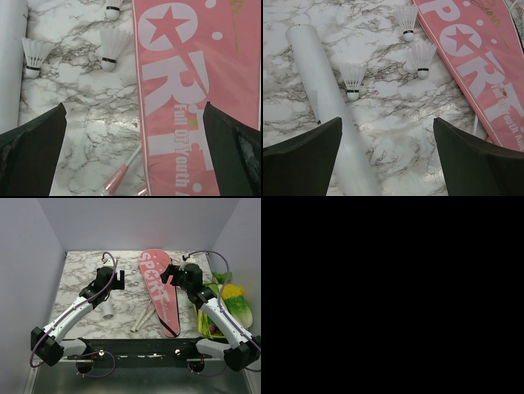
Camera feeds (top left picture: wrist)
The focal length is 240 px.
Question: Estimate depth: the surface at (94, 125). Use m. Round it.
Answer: Approx. 0.45 m.

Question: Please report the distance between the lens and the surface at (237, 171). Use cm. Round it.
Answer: Approx. 10 cm.

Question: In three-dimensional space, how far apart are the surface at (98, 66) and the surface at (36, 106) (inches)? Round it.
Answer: Approx. 6 in.

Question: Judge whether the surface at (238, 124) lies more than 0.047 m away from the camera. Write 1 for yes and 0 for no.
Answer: 1

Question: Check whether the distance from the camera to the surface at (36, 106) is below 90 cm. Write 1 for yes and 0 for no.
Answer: 1

